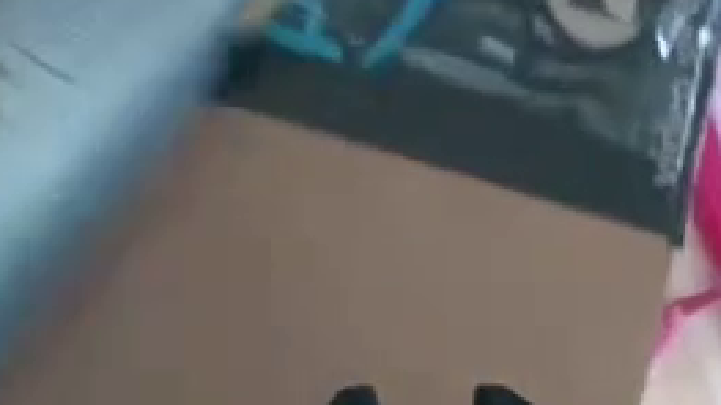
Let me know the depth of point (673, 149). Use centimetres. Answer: 15.2
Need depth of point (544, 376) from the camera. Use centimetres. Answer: 13.9
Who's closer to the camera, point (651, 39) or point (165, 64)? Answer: point (165, 64)
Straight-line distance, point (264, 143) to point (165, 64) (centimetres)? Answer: 2.0
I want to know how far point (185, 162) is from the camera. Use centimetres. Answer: 13.5
